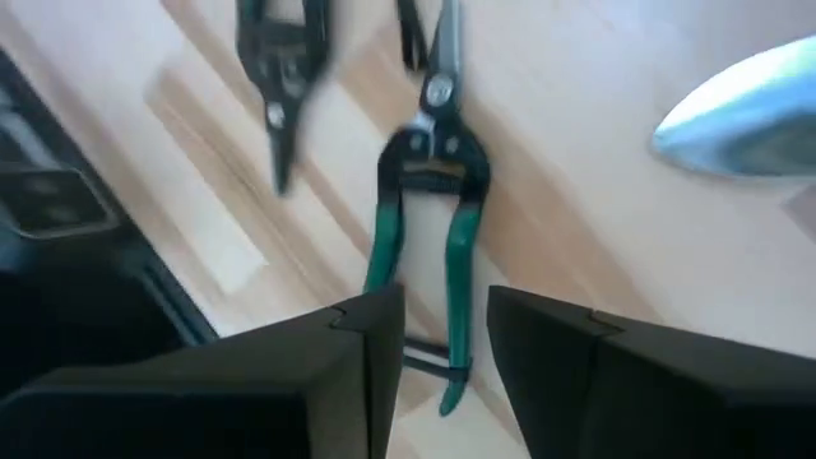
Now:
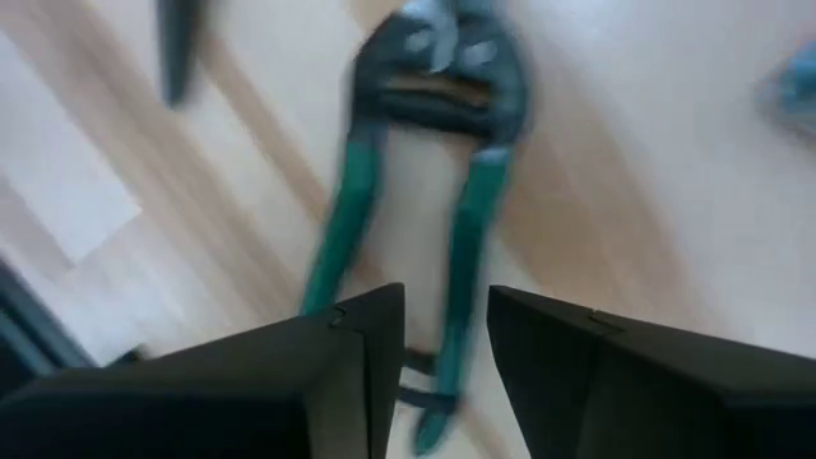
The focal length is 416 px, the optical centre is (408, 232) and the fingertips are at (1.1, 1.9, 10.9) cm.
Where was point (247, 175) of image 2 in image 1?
[327, 236]
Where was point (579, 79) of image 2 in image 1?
[527, 151]
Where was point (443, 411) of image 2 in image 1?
[461, 379]
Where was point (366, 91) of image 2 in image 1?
[387, 174]
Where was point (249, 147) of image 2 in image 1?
[326, 219]
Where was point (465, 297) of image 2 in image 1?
[463, 297]
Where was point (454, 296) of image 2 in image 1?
[453, 297]
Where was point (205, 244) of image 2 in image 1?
[304, 280]
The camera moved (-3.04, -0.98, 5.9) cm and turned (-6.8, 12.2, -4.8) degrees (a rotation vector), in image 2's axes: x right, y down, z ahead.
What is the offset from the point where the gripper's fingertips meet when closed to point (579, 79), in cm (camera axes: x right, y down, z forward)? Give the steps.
In image 1: (527, 151)
Lens distortion: small
Without the rotation = (527, 151) rotated by (6.8, -12.2, 4.8) degrees = (446, 109)
Disparity in x = 446 − 579 = -133 px
Pixels from centre = 446 − 408 = 38 px
Depth = (focal length × move right − pixels from centre × move ahead) / disparity = (416 × (-3.04) − 38 × 5.9) / (-133) = (-1264.64 − 224.2) / (-133) = -1488.84 / (-133) = 11.2 cm
Right of the camera = (x − centre x) × depth / focal length = (579 − 408) × 11.2 / 416 = 4.6 cm
Down from the camera = (y − centre y) × depth / focal length = (79 − 232) × 11.2 / 416 = -4.1 cm
From the fingertips = (right, down, depth) − fingertips = (4.6, -4.1, 11.2) − (1.1, 1.9, 10.9) = (3.5, -6.0, 0.3) cm
If I closed now, would that point be between the fingertips? no
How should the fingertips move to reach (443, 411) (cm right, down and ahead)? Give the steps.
In image 1: (461, 379)
Lens distortion: small
Without the rotation = (461, 379) rotated by (6.8, -12.2, 4.8) degrees = (362, 325)
Disparity in y = 325 − 411 = -86 px
Pixels from centre = 325 − 232 = 93 px
Depth = (focal length × move down − pixels from centre × move ahead) / disparity = (416 × (-0.98) − 93 × 5.9) / (-86) = (-407.68 − 548.7) / (-86) = -956.38 / (-86) = 11.1 cm
Right of the camera = (x − centre x) × depth / focal length = (443 − 408) × 11.1 / 416 = 0.9 cm
Down from the camera = (y − centre y) × depth / focal length = (411 − 232) × 11.1 / 416 = 4.8 cm
From the fingertips = (right, down, depth) − fingertips = (0.9, 4.8, 11.1) − (1.1, 1.9, 10.9) = (-0.2, 2.9, 0.2) cm
If I closed now, would that point be between the fingertips? no
